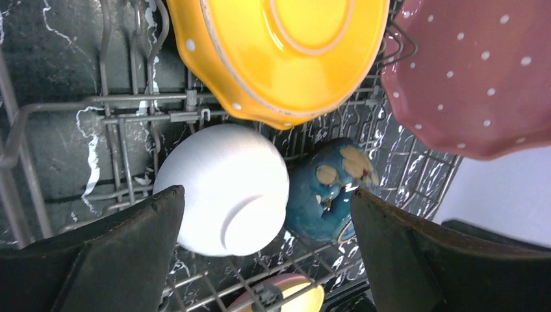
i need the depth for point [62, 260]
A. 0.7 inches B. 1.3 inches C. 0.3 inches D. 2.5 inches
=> D.
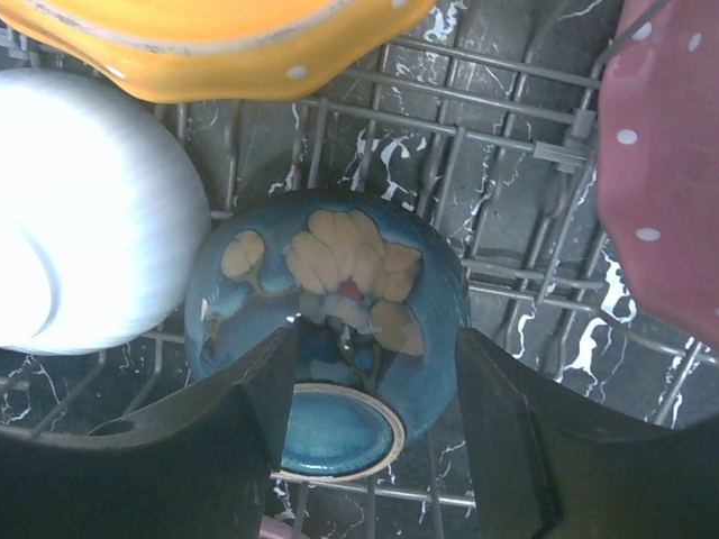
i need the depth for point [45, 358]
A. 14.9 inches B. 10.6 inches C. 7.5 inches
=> B.
